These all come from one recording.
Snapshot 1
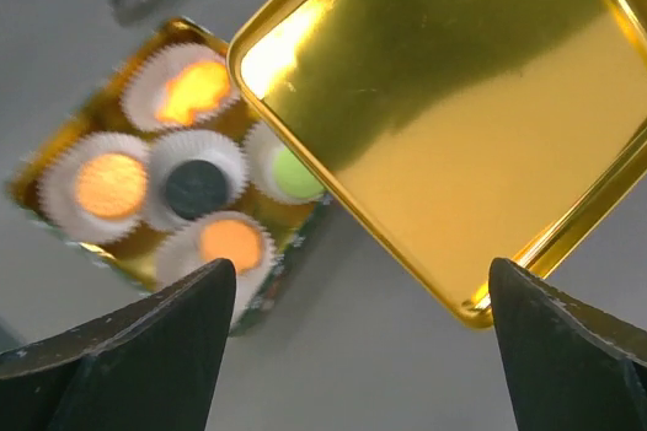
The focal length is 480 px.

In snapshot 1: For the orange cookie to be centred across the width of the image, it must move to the right.
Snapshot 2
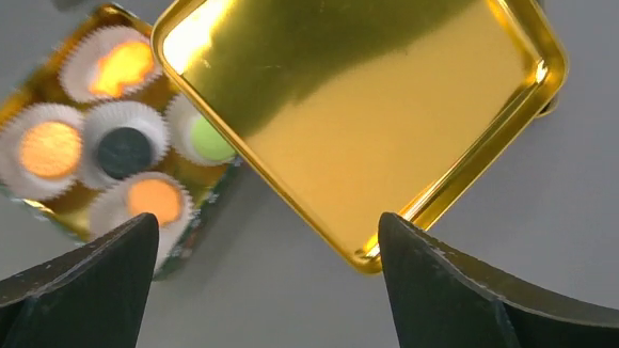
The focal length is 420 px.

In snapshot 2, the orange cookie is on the left.
